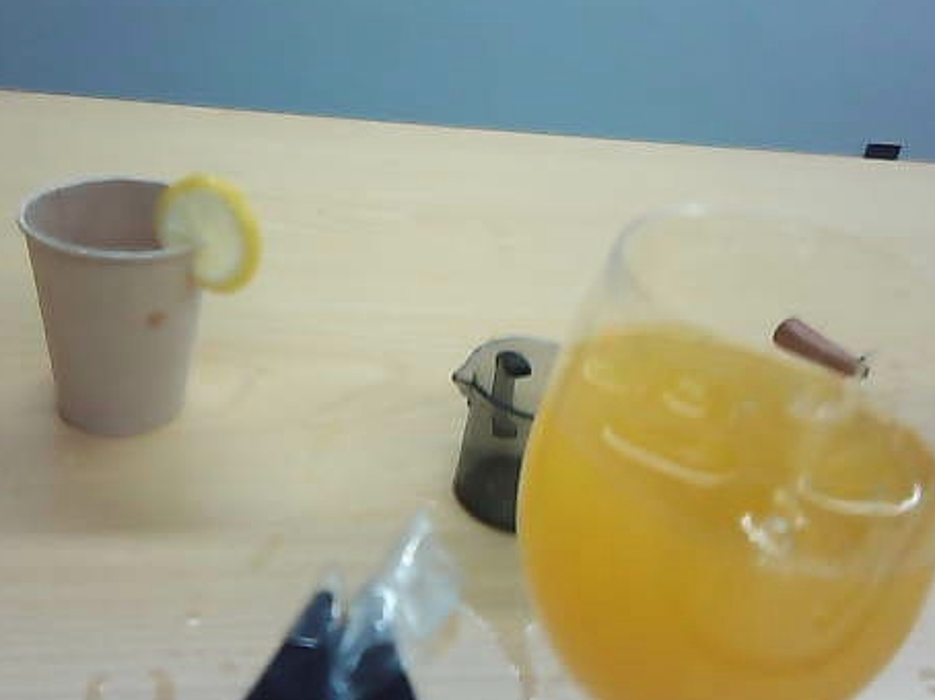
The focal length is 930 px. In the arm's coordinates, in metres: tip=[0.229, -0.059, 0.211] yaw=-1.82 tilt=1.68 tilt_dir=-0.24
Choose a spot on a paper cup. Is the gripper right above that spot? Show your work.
Paper cup: pixel (120, 299)
Spot straight below the gripper: below the image
Gap right in the image ≈ -0.103 m
Gap up in the image ≈ 0.252 m
Image right, in the arm's axes = (cos(yaw), sin(yaw)) = (cos(-1.82), sin(-1.82)) = (-0.247, -0.969)
Image up, in the arm's axes = (-sin(yaw), cos(yaw)) = (0.969, -0.247)
Move = gap right × image right + gap up × image up = -0.103 × (-0.247, -0.969) + 0.252 × (0.969, -0.247) = (0.270, 0.038) m
Target = tip + move = (0.229, -0.059) + (0.270, 0.038) = (0.499, -0.021) m
Length of the move = √(0.270² + 0.038²) = 0.273 m
Lined up (within 0.02 m)? 0.273 ≥ 0.02, so no
